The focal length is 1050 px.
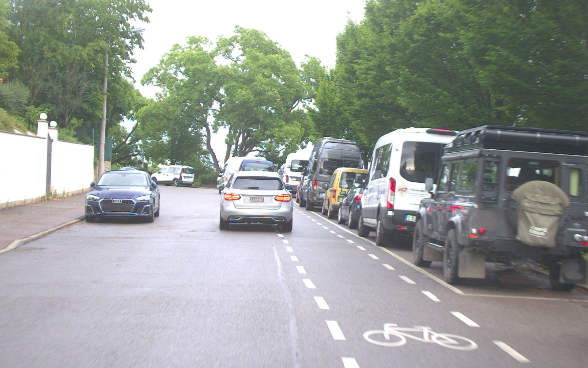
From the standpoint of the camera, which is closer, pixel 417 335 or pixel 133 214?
pixel 417 335

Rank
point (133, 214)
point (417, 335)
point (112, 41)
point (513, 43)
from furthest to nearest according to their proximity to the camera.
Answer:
point (112, 41)
point (133, 214)
point (513, 43)
point (417, 335)

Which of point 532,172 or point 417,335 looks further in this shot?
point 532,172

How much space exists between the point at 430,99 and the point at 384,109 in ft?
25.6

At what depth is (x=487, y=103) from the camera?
24.4 metres

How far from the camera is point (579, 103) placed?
1530 centimetres

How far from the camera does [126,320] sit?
10.5 meters

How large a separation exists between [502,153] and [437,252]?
3.53m

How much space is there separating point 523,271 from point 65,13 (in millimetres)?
43558

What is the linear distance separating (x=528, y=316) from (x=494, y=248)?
6.56 ft

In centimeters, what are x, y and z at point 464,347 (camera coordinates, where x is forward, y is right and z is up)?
(944, 155, -149)

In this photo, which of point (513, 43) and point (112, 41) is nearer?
point (513, 43)

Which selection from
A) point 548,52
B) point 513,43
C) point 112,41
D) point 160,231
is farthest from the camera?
point 112,41

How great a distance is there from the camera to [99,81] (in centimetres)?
5403

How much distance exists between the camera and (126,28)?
2169 inches

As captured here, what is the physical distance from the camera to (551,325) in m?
11.3

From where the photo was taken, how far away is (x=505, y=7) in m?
15.9

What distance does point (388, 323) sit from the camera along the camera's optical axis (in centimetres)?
1073

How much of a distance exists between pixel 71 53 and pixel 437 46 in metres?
33.8

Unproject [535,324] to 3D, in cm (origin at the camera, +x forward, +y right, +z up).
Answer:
(1134, 263, -155)

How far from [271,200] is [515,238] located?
1098cm

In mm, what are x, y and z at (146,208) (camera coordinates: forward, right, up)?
(27955, -3875, -737)

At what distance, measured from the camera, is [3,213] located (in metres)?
27.9
